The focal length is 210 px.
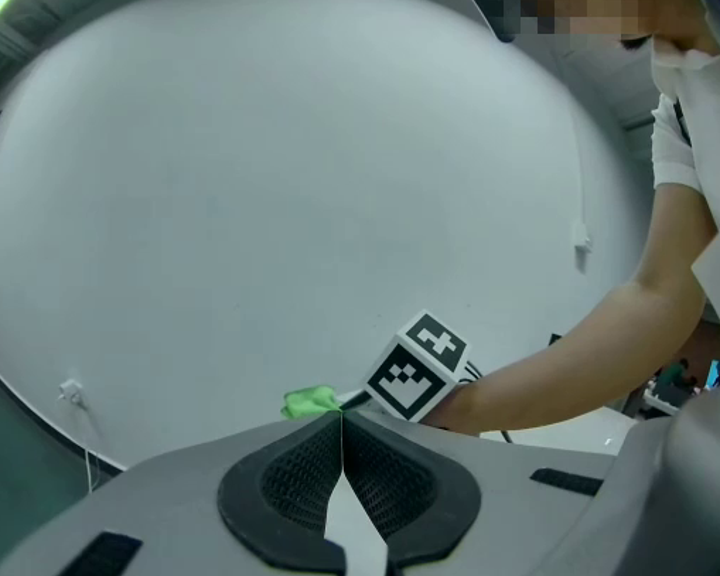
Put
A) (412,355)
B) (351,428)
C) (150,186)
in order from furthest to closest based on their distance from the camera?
(150,186) → (412,355) → (351,428)

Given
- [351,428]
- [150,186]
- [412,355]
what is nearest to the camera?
[351,428]

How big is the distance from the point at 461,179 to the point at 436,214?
0.14 meters

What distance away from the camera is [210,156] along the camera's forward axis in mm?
395

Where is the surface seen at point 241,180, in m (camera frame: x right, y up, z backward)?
(-0.260, 0.249, -0.416)

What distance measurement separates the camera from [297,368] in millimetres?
465

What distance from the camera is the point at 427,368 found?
0.497ft

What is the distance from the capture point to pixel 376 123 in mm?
468

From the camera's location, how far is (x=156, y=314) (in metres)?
0.39

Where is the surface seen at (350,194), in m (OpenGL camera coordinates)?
(-0.019, 0.211, -0.467)

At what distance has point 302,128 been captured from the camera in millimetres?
434

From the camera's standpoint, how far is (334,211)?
46.3 cm

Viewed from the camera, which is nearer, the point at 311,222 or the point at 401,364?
the point at 401,364

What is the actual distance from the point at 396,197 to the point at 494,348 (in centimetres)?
50.7

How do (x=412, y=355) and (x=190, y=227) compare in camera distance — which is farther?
(x=190, y=227)

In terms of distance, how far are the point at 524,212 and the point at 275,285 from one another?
738mm

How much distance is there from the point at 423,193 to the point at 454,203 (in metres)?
0.09

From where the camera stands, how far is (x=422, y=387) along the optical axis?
15.3 cm

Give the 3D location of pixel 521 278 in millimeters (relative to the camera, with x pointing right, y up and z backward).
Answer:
(491, 38, -584)

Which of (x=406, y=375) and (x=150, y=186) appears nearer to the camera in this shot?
(x=406, y=375)

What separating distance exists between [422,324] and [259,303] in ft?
1.23

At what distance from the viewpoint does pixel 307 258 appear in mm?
458

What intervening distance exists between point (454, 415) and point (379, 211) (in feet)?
1.41
